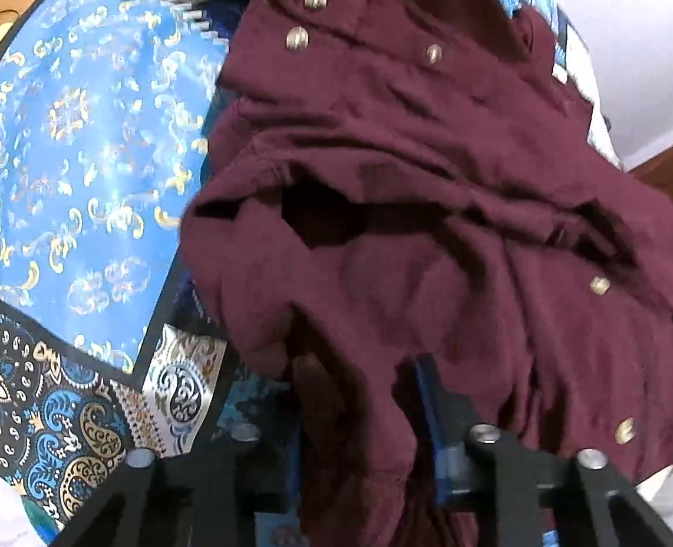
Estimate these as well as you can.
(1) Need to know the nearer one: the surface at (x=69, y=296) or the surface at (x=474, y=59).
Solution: The surface at (x=69, y=296)
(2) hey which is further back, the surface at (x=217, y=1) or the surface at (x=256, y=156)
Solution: The surface at (x=217, y=1)
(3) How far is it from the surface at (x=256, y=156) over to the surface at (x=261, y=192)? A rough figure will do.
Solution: 15 mm
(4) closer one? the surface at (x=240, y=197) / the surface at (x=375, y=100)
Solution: The surface at (x=240, y=197)
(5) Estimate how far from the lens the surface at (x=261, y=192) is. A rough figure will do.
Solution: 133 mm
